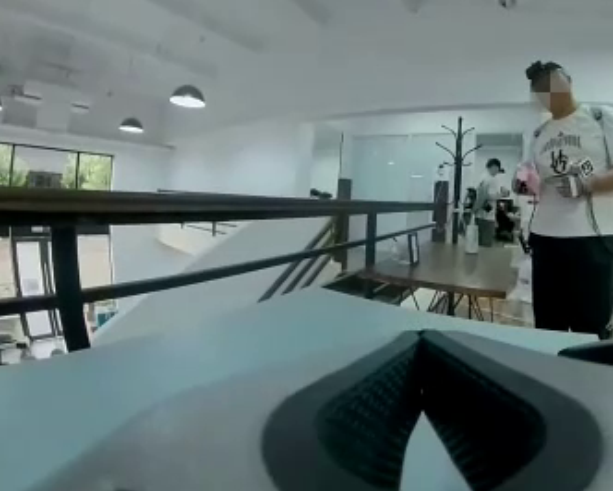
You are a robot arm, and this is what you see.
> Depth ordering question: point [222, 78] in front of point [397, 266] relative to the camera?
nope
> What is the distance between point [593, 207] and point [222, 78], measured point to point?
approximately 19.3 feet
> Is the gap between the camera and point [209, 181] smaller than 8 feet?
nope
> Could you check if point [161, 155] is closer to the camera than 46 feet?
yep
> How far is point [593, 207] from me, looking through this camera?
approximately 2.2 feet
> How much distance separates the camera from point [277, 161]?
approximately 14.0 feet
> How far from the camera would you say point [294, 100] is?
approximately 12.7 feet
